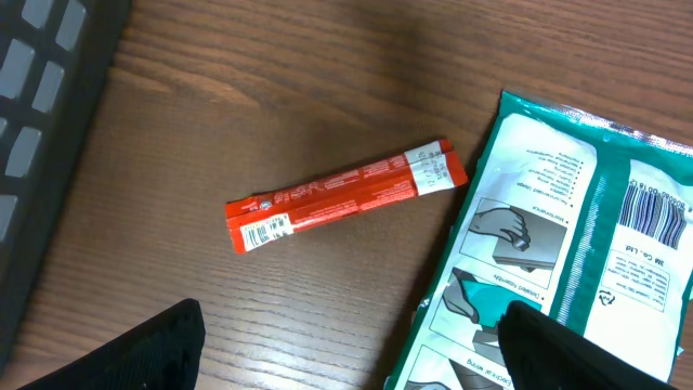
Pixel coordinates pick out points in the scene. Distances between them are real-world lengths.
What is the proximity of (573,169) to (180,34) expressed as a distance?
0.901 feet

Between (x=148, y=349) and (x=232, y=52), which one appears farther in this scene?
(x=232, y=52)

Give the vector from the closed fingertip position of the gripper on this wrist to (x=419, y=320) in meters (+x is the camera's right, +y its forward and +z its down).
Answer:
(0.042, 0.110, 0.039)

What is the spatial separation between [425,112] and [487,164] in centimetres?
5.6

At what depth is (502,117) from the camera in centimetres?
23.4

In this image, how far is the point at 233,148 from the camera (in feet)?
0.778

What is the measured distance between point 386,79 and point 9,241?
0.241 m

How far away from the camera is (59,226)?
229mm

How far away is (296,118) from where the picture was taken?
0.788ft

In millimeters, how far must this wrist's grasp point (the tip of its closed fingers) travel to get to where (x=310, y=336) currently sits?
146

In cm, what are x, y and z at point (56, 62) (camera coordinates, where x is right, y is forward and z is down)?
(-15.6, 18.6, -7.1)

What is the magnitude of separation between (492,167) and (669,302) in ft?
0.392

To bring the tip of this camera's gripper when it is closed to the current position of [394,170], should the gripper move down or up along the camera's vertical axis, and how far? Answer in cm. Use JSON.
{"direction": "up", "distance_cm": 5.0}

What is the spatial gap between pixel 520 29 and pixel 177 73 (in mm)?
245

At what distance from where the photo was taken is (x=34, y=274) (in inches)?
8.64

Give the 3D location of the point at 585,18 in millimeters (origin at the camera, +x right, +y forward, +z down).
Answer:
(172, 253, -128)

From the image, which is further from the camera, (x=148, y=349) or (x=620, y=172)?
(x=620, y=172)

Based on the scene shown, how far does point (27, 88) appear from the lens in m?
0.173

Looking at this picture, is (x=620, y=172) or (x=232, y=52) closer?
(x=620, y=172)

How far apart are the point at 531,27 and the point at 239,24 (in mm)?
208

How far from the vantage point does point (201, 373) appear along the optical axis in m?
0.224

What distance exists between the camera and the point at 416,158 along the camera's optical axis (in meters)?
0.230

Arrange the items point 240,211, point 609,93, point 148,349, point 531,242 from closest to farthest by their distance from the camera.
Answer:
point 148,349 < point 531,242 < point 240,211 < point 609,93

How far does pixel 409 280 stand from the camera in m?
0.232

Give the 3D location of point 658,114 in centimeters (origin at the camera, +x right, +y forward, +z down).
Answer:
(22.1, 24.7, -5.7)

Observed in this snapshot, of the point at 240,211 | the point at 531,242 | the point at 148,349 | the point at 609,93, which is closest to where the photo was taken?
the point at 148,349

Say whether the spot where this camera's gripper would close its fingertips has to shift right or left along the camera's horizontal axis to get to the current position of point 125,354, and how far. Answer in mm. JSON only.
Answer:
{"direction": "left", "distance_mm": 42}
